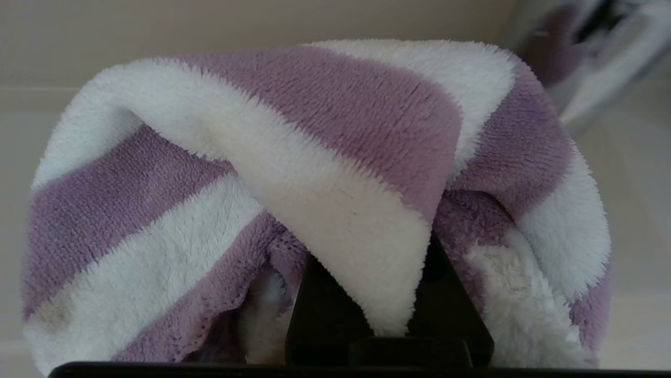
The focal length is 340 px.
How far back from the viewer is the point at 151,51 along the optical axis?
0.175 meters

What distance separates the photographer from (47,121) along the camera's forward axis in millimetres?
186
